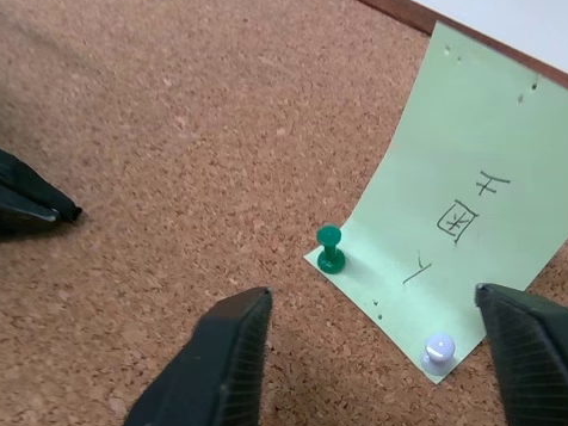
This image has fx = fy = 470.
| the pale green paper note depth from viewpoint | 0.110 m. |
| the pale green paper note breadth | 0.050 m. |
